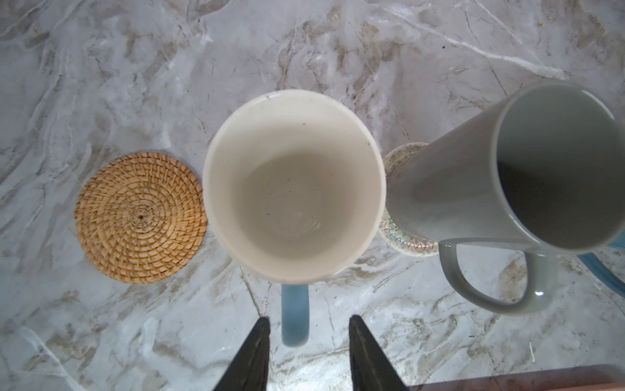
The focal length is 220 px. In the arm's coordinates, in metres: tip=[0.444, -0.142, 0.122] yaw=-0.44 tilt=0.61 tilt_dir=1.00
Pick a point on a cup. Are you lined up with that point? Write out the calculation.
Cup: pixel (517, 182)
Where the gripper would land if it went straight down: (294, 282)
Gap right in the picture ≈ 0.154 m
Gap up in the picture ≈ 0.075 m
Picture right, in the arm's axes = (cos(yaw), sin(yaw)) = (cos(-0.44), sin(-0.44)) = (0.905, -0.426)
Picture up, in the arm's axes = (-sin(yaw), cos(yaw)) = (0.426, 0.905)
Move = gap right * picture right + gap up * picture up = 0.154 * (0.905, -0.426) + 0.075 * (0.426, 0.905) = (0.171, 0.002) m
Target = tip + move = (0.444, -0.142) + (0.171, 0.002) = (0.615, -0.140) m
Length of the move = sqrt(0.171^2 + 0.002^2) = 0.171 m
Lined up (within 0.02 m)? 0.171 >= 0.02, so no
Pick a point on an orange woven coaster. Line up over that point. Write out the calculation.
Orange woven coaster: pixel (140, 215)
Where the gripper would land if it went straight down: (294, 282)
Gap right in the picture ≈ -0.136 m
Gap up in the picture ≈ 0.057 m
Picture right, in the arm's axes = (cos(yaw), sin(yaw)) = (cos(-0.44), sin(-0.44)) = (0.905, -0.426)
Picture up, in the arm's axes = (-sin(yaw), cos(yaw)) = (0.426, 0.905)
Move = gap right * picture right + gap up * picture up = -0.136 * (0.905, -0.426) + 0.057 * (0.426, 0.905) = (-0.099, 0.110) m
Target = tip + move = (0.444, -0.142) + (-0.099, 0.110) = (0.345, -0.032) m
Length of the move = sqrt((-0.099)^2 + 0.110^2) = 0.148 m
Lined up already (within 0.02 m)? 0.148 >= 0.02, so no
